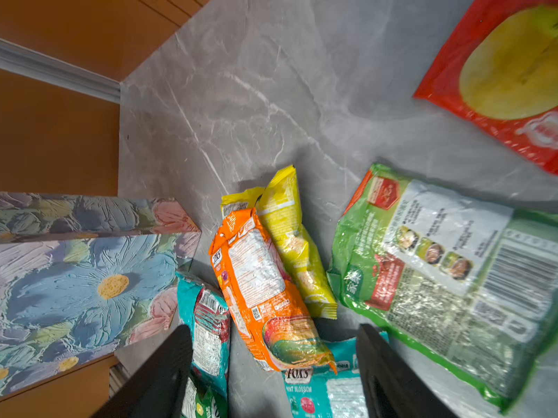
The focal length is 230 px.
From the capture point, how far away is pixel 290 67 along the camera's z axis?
0.899 ft

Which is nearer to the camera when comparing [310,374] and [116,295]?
[310,374]

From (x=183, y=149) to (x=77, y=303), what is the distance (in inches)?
10.24

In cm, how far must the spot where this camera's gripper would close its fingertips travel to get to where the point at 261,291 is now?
13.7

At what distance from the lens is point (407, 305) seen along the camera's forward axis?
0.636ft

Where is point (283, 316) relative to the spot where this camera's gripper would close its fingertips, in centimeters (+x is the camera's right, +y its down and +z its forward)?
(0.6, 4.4, 12.2)

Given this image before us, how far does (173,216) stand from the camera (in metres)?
0.390

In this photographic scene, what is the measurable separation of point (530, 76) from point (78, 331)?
492 mm

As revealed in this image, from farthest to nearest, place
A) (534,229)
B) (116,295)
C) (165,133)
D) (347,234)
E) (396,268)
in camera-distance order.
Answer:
(165,133), (116,295), (347,234), (396,268), (534,229)

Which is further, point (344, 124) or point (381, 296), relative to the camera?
point (344, 124)

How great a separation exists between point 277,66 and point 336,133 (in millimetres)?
122

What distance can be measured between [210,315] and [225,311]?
31mm

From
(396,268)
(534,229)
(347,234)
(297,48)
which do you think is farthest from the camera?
(297,48)

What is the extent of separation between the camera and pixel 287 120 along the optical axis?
0.275m

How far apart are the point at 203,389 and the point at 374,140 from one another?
362mm

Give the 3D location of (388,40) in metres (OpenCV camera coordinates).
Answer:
(0.097, -0.140, 0.207)

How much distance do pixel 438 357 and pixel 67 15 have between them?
2.299ft

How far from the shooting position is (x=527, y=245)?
0.145 meters

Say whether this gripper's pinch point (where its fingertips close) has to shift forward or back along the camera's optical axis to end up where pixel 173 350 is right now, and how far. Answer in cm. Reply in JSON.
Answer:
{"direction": "back", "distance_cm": 1.7}

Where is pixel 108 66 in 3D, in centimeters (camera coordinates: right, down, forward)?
(-41.7, -32.8, 55.8)

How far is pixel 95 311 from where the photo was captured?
1.000ft

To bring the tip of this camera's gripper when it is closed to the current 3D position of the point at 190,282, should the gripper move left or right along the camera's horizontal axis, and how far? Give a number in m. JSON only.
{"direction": "left", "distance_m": 0.132}

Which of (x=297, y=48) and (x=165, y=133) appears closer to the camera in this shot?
(x=297, y=48)

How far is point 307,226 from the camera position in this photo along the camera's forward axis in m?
0.259

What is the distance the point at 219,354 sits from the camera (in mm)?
320

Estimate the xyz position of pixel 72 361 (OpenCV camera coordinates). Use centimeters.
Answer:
(-27.8, 19.1, 31.2)

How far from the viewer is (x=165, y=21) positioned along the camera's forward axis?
420 mm
